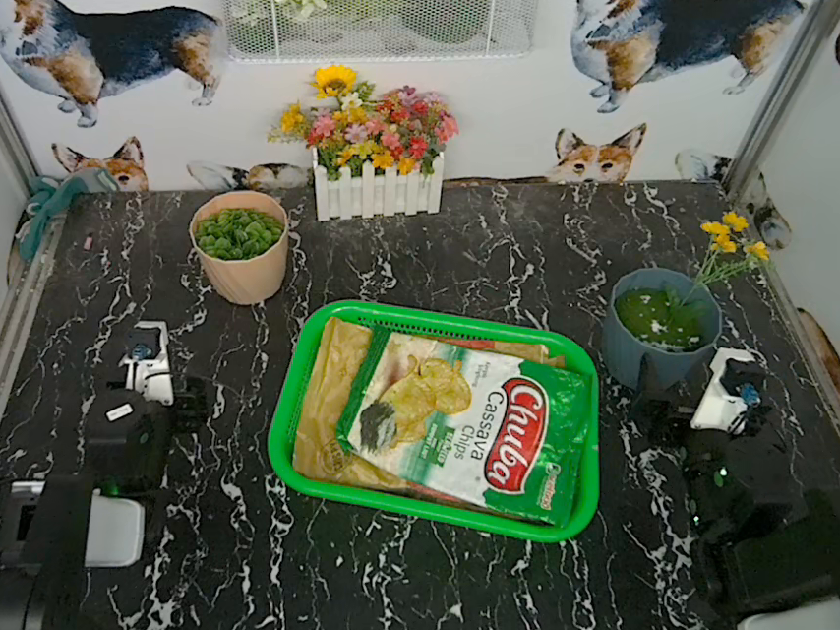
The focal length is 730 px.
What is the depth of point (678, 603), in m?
0.826
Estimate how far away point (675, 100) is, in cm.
115.4
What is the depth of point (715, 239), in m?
0.941
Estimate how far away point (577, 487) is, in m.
0.809
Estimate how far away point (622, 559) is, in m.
0.860
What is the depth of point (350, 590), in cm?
83.8
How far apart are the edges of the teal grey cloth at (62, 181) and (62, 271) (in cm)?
16.3
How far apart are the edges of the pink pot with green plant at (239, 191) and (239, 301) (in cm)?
16.3
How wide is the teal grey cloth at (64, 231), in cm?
15.5
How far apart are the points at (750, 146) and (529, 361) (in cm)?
60.0
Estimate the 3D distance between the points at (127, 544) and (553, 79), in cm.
86.8
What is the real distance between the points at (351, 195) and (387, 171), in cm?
6.9
